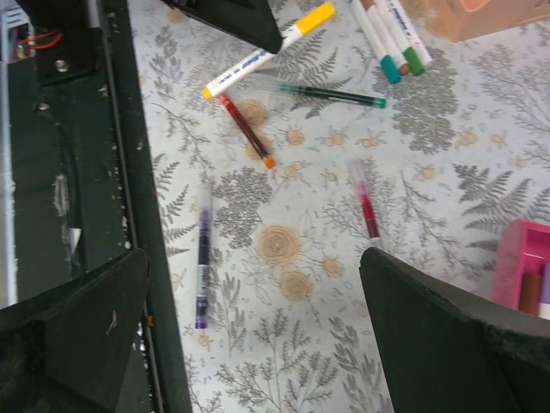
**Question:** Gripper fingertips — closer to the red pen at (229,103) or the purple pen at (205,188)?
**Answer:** The purple pen is closer.

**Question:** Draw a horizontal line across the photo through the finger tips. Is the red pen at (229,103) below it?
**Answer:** No.

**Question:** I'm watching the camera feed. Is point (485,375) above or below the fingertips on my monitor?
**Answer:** Point (485,375) appears below the fingertips in the shot.

